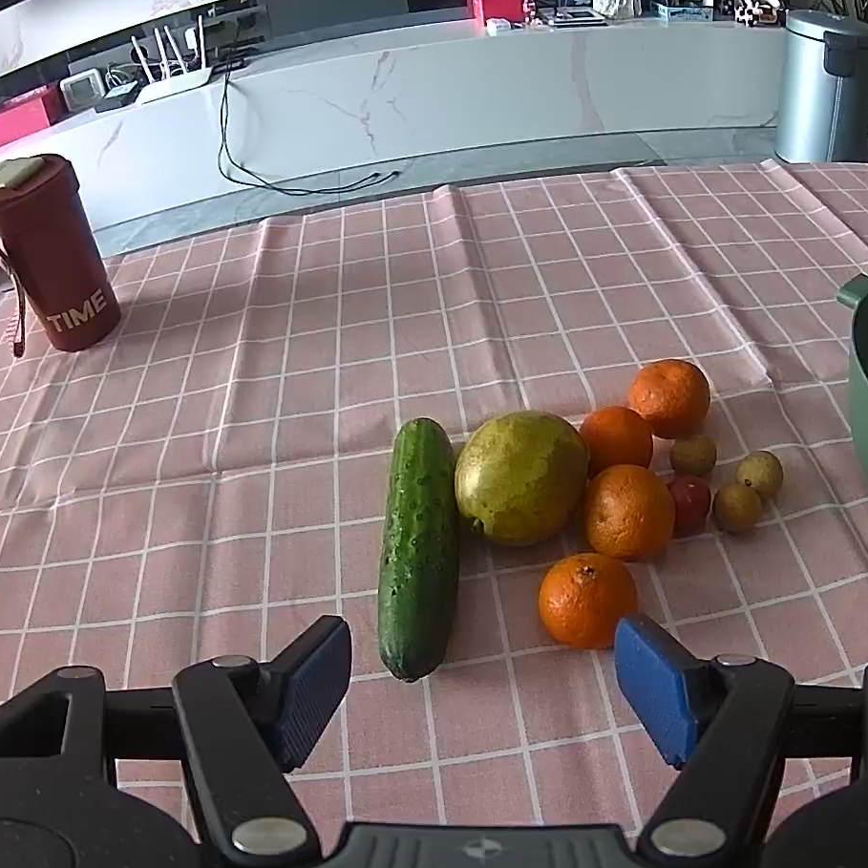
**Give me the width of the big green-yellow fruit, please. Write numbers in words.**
six centimetres

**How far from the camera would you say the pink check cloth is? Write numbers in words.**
forty-five centimetres

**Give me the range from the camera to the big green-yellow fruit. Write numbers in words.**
thirty-two centimetres

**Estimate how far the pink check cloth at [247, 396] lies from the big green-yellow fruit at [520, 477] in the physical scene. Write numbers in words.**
twenty-two centimetres

